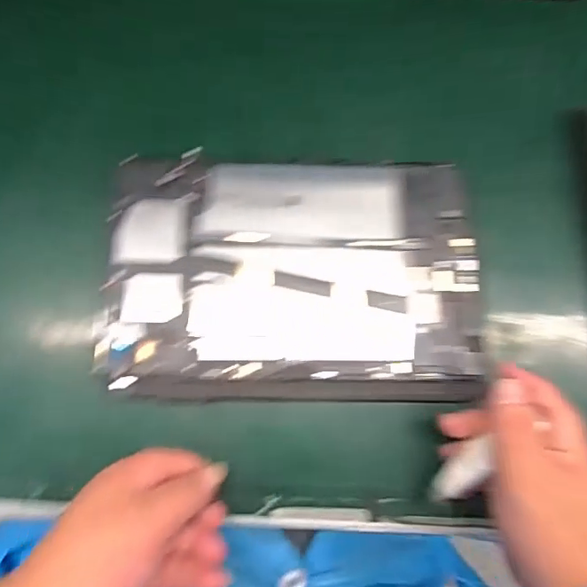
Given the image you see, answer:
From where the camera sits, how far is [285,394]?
331 mm

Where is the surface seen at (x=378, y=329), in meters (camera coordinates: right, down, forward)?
(0.054, 0.021, 0.337)

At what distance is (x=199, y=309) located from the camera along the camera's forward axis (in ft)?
1.09

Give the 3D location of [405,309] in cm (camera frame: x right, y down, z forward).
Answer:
(7.3, 0.9, 33.9)

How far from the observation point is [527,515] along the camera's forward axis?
0.27 m

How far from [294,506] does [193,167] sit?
0.23 metres

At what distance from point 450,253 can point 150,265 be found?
0.20 m

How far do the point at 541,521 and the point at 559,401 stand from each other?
61 millimetres

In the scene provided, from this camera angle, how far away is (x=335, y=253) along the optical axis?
0.34m

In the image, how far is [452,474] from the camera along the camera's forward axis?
0.30m

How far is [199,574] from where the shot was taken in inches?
11.21

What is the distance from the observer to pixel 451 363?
13.12 inches

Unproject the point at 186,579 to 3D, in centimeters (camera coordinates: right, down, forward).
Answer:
(-5.8, 15.1, 28.3)

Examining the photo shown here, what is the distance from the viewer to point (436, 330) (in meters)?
0.34

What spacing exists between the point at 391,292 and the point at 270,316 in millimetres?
81

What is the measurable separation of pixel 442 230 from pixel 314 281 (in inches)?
3.76

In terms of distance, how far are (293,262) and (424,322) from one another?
0.305 ft

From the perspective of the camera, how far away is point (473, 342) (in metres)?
0.34
